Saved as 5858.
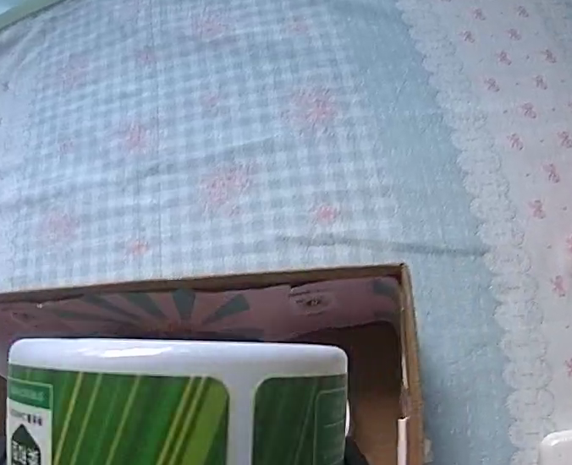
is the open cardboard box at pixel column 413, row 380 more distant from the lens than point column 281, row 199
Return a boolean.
false

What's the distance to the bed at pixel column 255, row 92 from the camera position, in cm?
48.3

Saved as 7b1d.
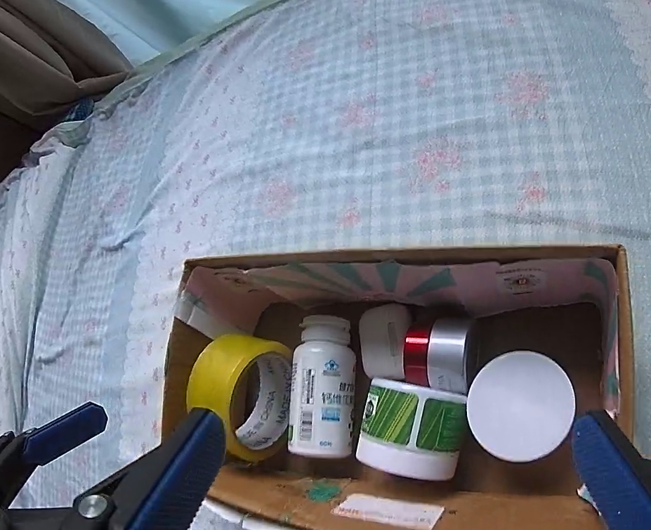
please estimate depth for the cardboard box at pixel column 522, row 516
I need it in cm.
20.1

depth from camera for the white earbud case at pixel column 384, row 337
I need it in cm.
32.0

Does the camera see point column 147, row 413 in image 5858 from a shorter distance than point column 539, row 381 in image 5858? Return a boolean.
true

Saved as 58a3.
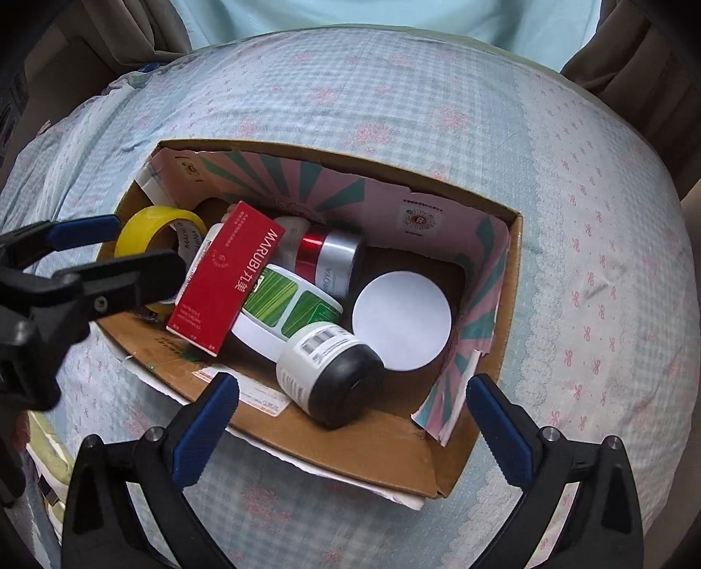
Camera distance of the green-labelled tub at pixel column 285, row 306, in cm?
16.5

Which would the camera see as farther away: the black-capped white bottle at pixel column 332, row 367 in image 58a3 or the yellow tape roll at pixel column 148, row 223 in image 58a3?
yellow tape roll

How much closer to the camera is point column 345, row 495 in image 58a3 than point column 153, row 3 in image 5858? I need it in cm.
37.5

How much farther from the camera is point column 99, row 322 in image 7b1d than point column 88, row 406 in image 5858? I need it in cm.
51.0

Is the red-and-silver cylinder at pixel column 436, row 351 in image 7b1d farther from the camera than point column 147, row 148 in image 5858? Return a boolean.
false

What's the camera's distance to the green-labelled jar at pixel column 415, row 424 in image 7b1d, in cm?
24.1

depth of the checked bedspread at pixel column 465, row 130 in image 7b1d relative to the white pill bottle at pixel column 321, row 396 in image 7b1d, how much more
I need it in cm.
5.4

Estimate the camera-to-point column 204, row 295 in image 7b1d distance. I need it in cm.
34.9

